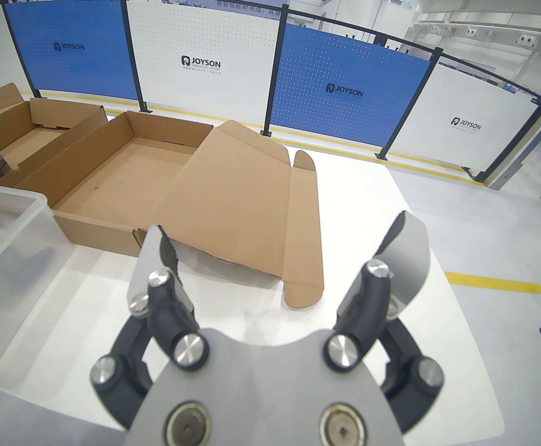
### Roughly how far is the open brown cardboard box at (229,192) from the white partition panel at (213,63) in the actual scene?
2.293 m

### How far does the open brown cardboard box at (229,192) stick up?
It stands 0.066 m high.

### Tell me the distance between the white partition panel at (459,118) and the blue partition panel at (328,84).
~1.539 m

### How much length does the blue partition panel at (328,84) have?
Somewhere around 1.416 m.

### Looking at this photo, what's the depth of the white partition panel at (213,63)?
It's 2.004 m away.

